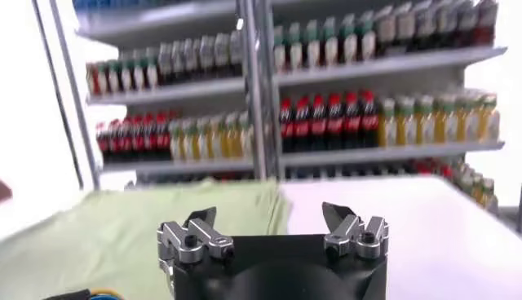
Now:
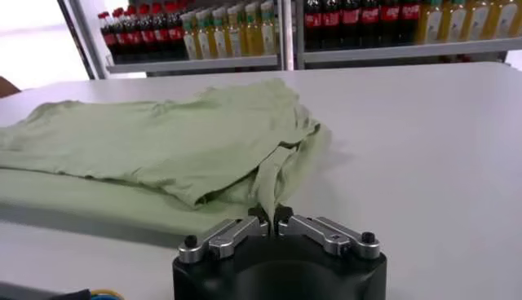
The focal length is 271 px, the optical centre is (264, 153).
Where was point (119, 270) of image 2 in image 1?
out of view
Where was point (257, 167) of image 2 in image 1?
hidden
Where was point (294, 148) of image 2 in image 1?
hidden
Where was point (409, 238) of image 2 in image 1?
out of view
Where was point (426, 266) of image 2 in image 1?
out of view
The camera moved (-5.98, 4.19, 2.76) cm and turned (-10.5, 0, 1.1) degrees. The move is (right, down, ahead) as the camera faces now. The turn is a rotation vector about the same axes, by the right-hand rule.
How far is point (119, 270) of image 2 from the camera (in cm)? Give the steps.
Same point in image 1: out of view, so can't triangulate
Depth by eye ~ 21.6 cm
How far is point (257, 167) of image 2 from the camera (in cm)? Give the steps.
Same point in image 1: hidden, so can't triangulate
Depth by eye ~ 29.2 cm
